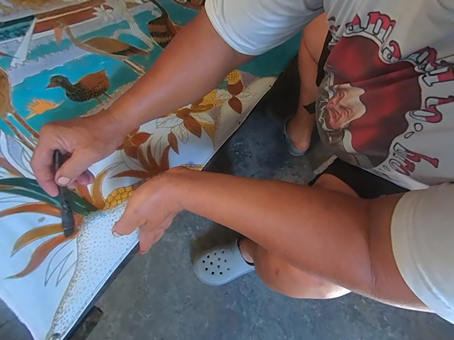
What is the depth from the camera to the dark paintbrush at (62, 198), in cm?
32.2
